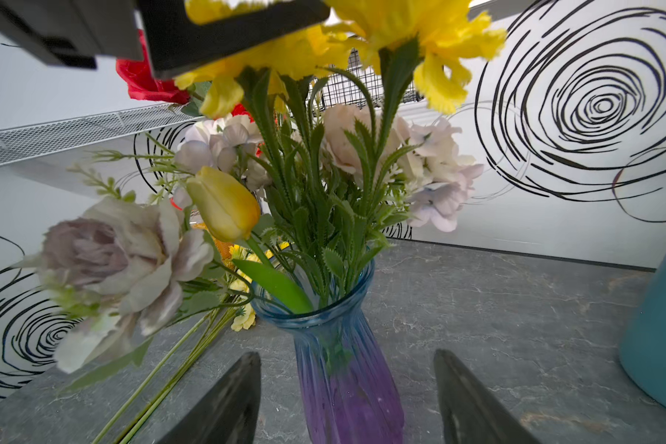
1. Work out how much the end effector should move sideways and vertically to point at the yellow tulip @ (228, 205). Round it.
3 inches to the left; 1 inch up
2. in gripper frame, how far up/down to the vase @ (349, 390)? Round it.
5 inches down
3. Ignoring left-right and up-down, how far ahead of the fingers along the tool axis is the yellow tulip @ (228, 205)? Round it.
3 inches
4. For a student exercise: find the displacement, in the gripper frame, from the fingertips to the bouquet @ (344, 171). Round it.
0 inches to the left; 2 inches up; 3 inches forward
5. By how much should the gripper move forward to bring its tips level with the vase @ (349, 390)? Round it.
3 inches
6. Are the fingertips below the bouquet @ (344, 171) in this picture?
yes
